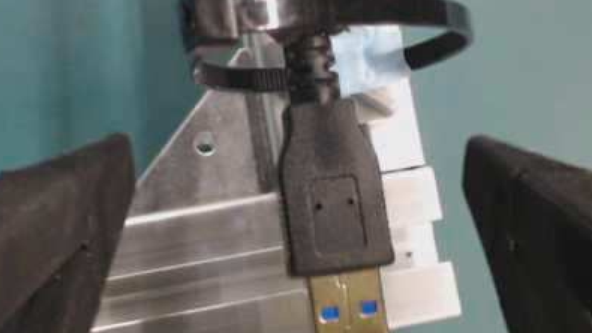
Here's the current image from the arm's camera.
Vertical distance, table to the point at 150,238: 28 mm
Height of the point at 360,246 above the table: 64 mm
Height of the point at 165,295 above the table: 28 mm
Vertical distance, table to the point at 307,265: 63 mm
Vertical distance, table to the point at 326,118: 63 mm
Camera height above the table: 211 mm
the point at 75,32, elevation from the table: 0 mm
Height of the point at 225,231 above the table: 28 mm
